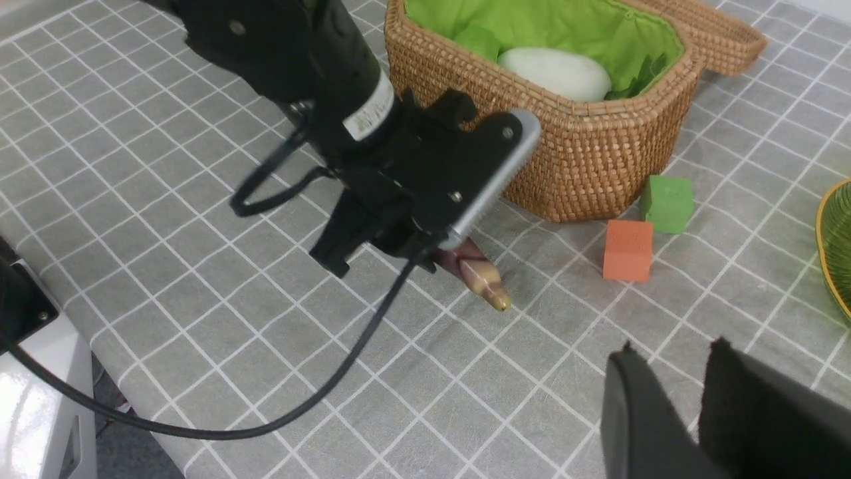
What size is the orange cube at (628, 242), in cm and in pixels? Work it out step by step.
Actual size ≈ 4.9 cm
Opposite edges: (625, 280), (631, 220)
Apparent size = √((631 − 625)² + (280 − 220)²) = 60 px
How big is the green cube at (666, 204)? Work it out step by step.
Actual size ≈ 5.0 cm
Opposite edges: (663, 234), (670, 176)
Apparent size = √((670 − 663)² + (234 − 176)²) = 58 px
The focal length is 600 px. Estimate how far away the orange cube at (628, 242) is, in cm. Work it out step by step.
Distance from the camera = focal length × actual size / apparent size = 600 × 4.9 / 60 = 49.0 cm
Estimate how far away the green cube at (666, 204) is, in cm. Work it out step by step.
Distance from the camera = focal length × actual size / apparent size = 600 × 5.0 / 58 = 51.7 cm
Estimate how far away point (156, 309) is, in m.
0.506
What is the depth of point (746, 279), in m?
0.500
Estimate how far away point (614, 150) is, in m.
0.469
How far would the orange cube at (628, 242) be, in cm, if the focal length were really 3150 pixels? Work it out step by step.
Distance from the camera = focal length × actual size / apparent size = 3150 × 4.9 / 60 = 257.3 cm
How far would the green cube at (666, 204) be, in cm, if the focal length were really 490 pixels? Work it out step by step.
Distance from the camera = focal length × actual size / apparent size = 490 × 5.0 / 58 = 42.2 cm
